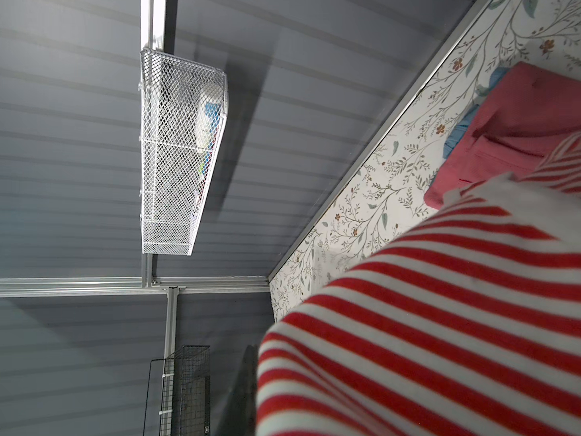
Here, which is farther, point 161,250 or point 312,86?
point 161,250

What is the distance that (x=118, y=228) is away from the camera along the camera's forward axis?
670mm

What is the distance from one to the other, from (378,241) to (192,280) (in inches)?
28.26

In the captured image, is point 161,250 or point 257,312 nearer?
point 161,250

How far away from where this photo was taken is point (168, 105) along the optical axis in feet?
1.353

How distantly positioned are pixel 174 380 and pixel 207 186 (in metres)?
0.680

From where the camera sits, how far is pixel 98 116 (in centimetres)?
42.6

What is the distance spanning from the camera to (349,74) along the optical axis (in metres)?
0.481

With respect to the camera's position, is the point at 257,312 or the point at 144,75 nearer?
the point at 144,75

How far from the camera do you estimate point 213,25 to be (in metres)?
0.372

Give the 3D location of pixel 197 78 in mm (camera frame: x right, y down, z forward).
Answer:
(-139, -194, 382)

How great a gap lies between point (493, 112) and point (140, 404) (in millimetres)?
1018

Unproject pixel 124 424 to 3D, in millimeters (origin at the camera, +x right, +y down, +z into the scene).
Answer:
(-464, 536, 724)

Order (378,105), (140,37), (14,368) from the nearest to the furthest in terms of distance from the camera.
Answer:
(140,37), (378,105), (14,368)

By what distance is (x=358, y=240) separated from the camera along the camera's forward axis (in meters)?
0.618

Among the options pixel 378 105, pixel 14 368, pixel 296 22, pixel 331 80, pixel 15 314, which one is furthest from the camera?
pixel 15 314

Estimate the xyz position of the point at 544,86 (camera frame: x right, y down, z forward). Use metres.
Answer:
(0.284, -0.138, 0.323)

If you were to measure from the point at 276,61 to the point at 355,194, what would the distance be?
1.062ft

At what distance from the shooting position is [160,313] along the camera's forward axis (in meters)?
0.904

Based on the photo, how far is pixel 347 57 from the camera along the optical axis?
456 millimetres

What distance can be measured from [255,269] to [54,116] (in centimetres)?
77.0

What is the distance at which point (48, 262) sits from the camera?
0.729 metres

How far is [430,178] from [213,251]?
661 millimetres
